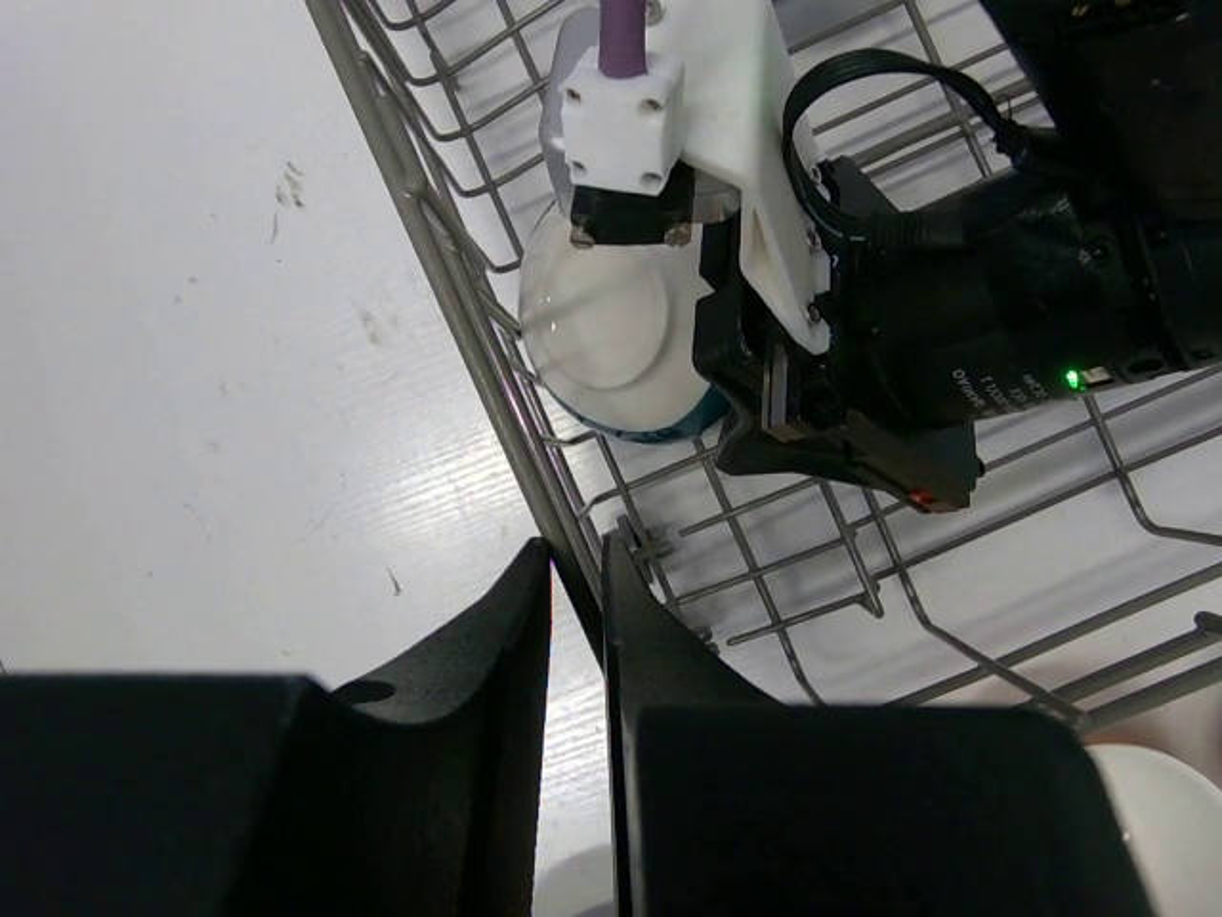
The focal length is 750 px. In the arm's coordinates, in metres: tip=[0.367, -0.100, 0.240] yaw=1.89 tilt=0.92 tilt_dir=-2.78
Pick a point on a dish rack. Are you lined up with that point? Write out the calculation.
Dish rack: pixel (1051, 597)
Going straight down, the gripper lands at: (578, 552)
Gap right in the image: about 0.214 m
Gap up in the image: about -0.037 m
Image right, in the arm's axes = (cos(yaw), sin(yaw)) = (cos(1.89), sin(1.89)) = (-0.314, 0.949)
Image up, in the arm's axes = (-sin(yaw), cos(yaw)) = (-0.949, -0.314)
Move = gap right * image right + gap up * image up = 0.214 * (-0.314, 0.949) + (-0.037) * (-0.949, -0.314) = (-0.032, 0.215) m
Goal = tip + move = (0.367, -0.100) + (-0.032, 0.215) = (0.335, 0.115) m
Length of the move = sqrt((-0.032)^2 + 0.215^2) = 0.217 m
Lined up (within 0.02 m)? 0.217 >= 0.02, so no
